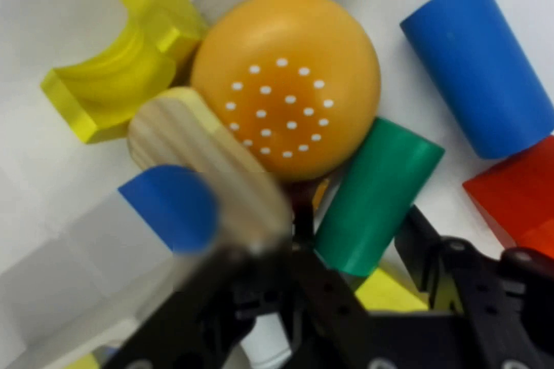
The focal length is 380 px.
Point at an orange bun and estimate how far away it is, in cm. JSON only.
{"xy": [288, 92], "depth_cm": 12.6}
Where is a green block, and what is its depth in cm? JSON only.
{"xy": [380, 195], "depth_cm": 14.6}
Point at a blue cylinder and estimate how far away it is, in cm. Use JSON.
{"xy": [482, 77], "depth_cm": 12.7}
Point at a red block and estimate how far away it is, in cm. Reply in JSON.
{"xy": [545, 195], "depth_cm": 13.4}
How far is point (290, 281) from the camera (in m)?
0.11
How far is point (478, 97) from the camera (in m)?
0.13
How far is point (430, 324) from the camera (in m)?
0.09
